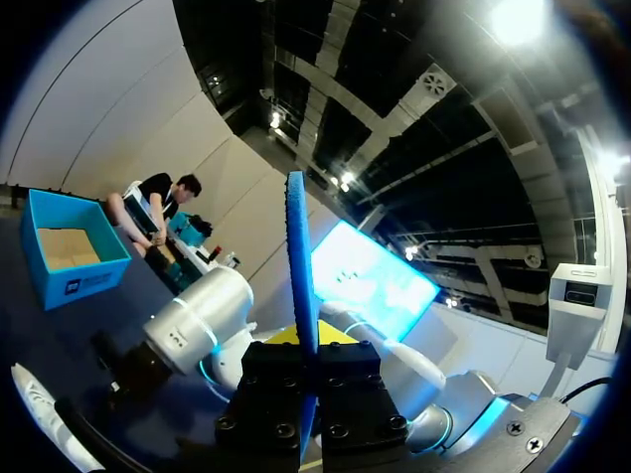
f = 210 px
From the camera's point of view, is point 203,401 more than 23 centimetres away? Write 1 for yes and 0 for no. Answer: 1
